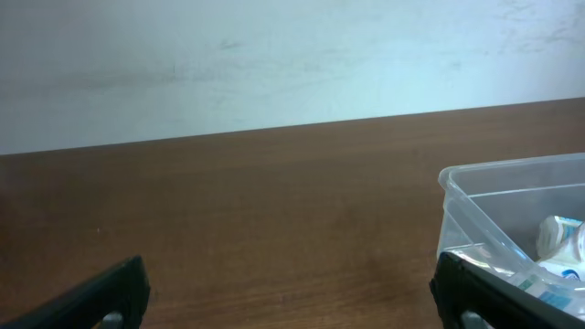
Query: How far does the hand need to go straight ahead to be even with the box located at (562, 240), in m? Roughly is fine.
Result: Roughly 0.13 m ahead of the tips.
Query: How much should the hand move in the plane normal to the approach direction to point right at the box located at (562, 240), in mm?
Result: It's 236 mm to the right and 100 mm down.
